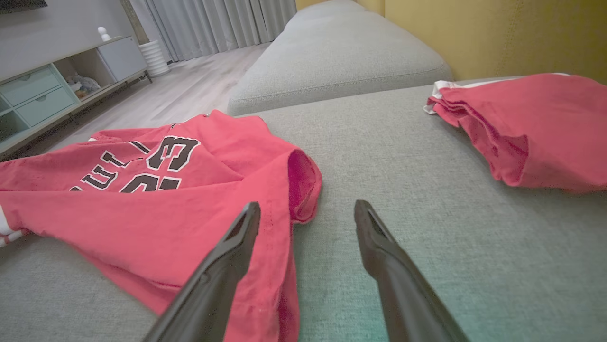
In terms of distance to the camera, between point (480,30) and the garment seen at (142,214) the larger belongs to point (480,30).
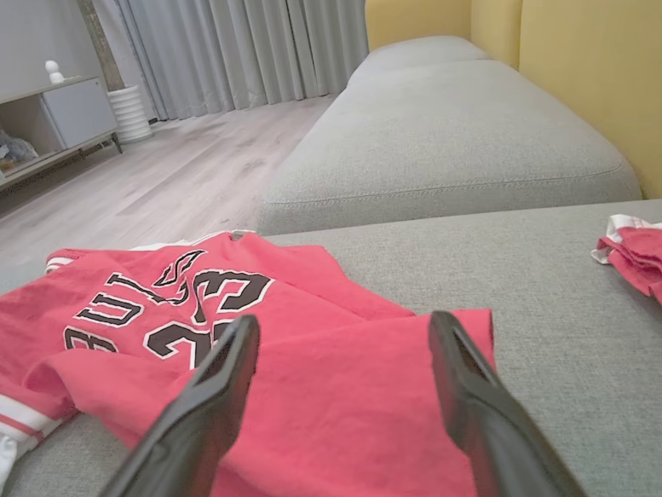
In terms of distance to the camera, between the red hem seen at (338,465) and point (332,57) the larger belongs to point (332,57).
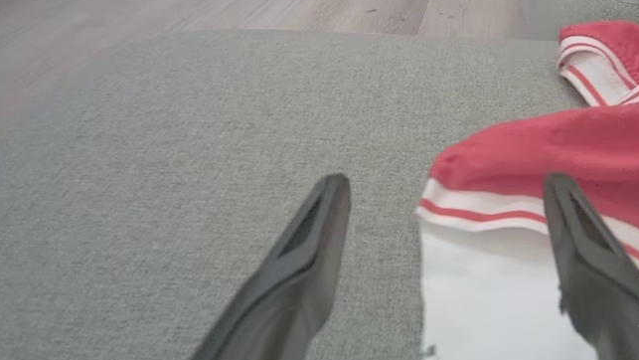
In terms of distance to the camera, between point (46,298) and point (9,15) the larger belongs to point (9,15).
